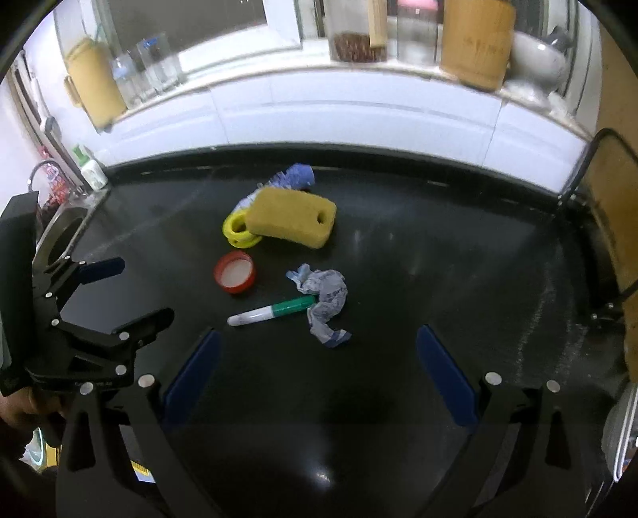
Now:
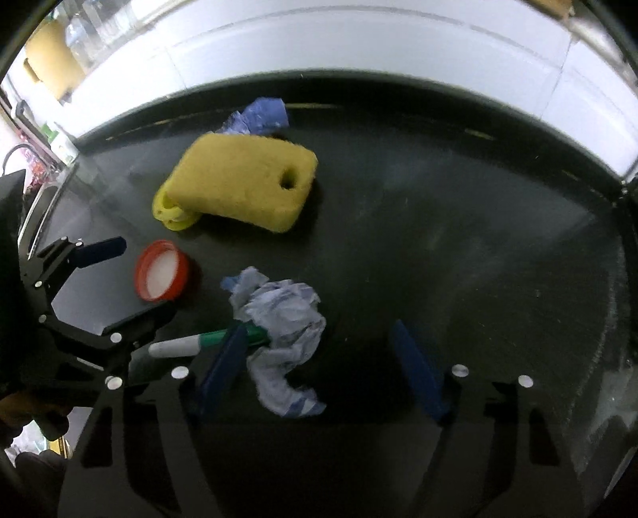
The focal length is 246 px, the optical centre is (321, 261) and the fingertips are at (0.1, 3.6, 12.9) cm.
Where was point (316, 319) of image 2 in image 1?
[344, 286]
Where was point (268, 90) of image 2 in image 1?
[296, 155]
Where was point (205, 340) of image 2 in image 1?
[276, 308]
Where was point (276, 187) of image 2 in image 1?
[315, 222]
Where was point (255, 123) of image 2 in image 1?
[294, 181]
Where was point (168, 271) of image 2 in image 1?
[243, 271]
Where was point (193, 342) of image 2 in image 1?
[267, 311]
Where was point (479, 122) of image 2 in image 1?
[436, 175]
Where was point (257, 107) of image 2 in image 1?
[295, 171]
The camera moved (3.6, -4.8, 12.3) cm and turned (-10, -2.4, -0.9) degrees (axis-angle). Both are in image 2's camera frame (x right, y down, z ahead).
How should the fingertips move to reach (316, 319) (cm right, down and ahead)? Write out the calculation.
In image 1: (344, 286)
Lens distortion: small
Without the rotation = (344, 286) rotated by (10, 2.4, 0.9) degrees = (354, 243)
Parallax in y = 243 − 319 = -76 px
Pixels from centre = 243 − 261 = -18 px
Depth = (focal length × move down − pixels from centre × move ahead) ÷ parallax = (246 × (-4.8) − (-18) × 12.3) ÷ (-76) = (-1180.8 − (-221.4)) ÷ (-76) = -959.4 ÷ (-76) = 12.6 cm
Right of the camera = (x − centre x) × depth ÷ focal length = (316 − 321) × 12.6 ÷ 246 = -0.3 cm
Down from the camera = (y − centre y) × depth ÷ focal length = (319 − 261) × 12.6 ÷ 246 = 3.0 cm
Offset = (right, down, depth) − fingertips = (-0.3, 3.0, 12.6) − (0.1, 3.6, 12.9) = (-0.4, -0.6, -0.3) cm
Between the fingers? yes
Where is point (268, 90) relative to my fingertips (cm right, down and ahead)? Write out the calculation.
In image 1: (296, 155)
Lens distortion: too large to triangulate
Depth by eye ≈ 22.5 cm
Right of the camera ≈ -6.0 cm
Down from the camera ≈ -19.5 cm
Offset = (right, down, depth) − fingertips = (-6.0, -19.5, 22.5) − (0.1, 3.6, 12.9) = (-6.1, -23.1, 9.6) cm
Between the fingers? no
